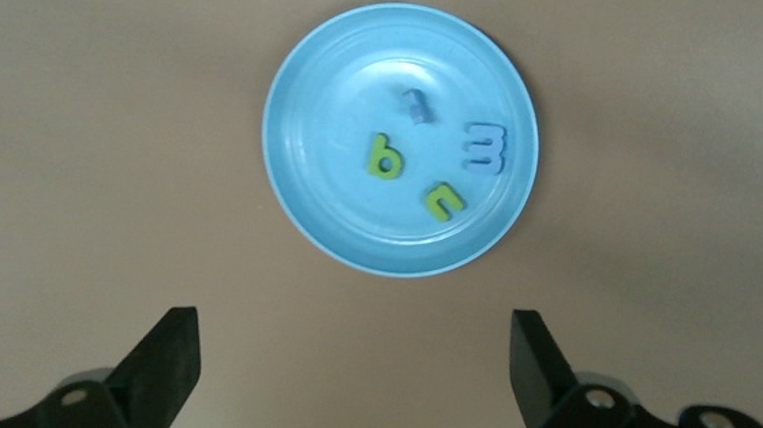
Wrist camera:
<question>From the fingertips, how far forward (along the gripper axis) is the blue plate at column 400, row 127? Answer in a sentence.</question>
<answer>Along the gripper's pointing direction, the blue plate at column 400, row 127 lies ahead of the fingertips by 236 mm.</answer>
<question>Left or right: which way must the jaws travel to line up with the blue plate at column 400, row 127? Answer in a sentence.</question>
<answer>Measured against the claw, the blue plate at column 400, row 127 lies right.</answer>
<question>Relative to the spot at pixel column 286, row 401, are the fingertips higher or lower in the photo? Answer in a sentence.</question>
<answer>The fingertips are higher in the photo.</answer>
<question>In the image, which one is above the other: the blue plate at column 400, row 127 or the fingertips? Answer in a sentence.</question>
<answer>The blue plate at column 400, row 127 appears above the fingertips in the image.</answer>
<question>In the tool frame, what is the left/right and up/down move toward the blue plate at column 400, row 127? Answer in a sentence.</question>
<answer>To center the blue plate at column 400, row 127 on the tool axis, the gripper moves 19 mm to the right and 51 mm up.</answer>
